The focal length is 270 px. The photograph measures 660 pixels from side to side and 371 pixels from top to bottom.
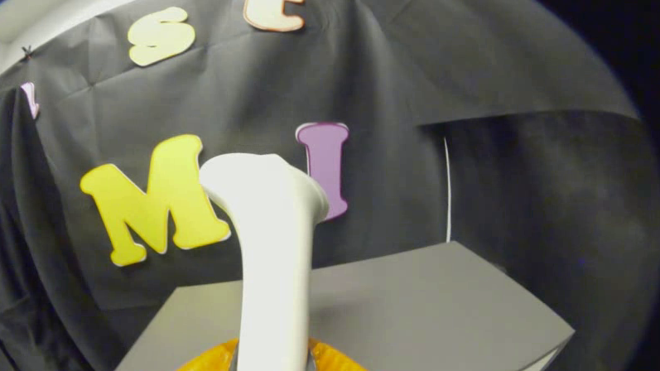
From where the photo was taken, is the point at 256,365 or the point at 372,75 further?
the point at 372,75

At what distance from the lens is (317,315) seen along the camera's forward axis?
0.29 meters

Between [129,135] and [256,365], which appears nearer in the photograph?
[256,365]

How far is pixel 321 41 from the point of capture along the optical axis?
0.65 metres

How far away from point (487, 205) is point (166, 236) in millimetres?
804

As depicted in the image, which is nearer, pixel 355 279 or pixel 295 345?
pixel 295 345

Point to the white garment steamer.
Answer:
(272, 280)

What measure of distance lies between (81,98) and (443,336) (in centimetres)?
99.7

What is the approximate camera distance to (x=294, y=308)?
109 mm

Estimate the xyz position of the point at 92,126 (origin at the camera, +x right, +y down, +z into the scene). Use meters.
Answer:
(-0.621, -0.236, 0.498)

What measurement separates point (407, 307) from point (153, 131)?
68.9 cm

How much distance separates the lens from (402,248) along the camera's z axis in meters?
0.75

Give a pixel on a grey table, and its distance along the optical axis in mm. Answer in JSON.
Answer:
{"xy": [441, 313], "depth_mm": 253}

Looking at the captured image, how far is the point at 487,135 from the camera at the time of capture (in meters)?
0.52

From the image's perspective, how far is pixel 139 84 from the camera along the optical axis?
1.774 feet

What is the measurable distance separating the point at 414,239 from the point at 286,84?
23.51 inches

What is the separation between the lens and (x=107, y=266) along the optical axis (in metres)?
0.51

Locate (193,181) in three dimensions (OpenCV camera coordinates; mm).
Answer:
(-329, -21, 593)

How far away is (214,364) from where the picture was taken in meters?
0.08
